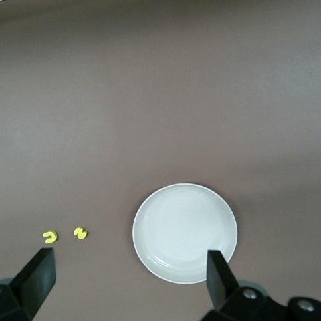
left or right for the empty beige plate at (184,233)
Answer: right
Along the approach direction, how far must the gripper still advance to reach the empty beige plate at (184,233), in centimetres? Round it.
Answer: 33
